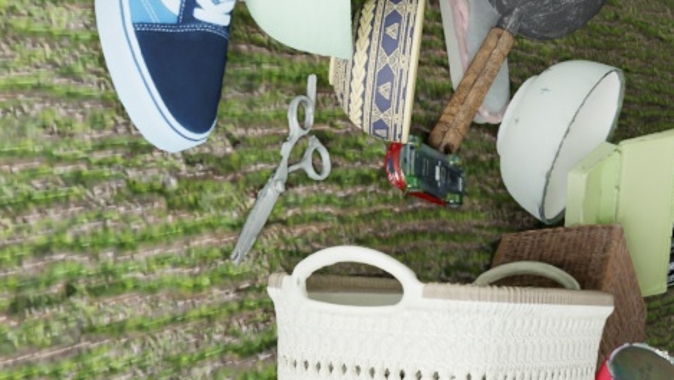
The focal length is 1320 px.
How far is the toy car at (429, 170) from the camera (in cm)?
104.0
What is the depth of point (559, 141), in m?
1.157
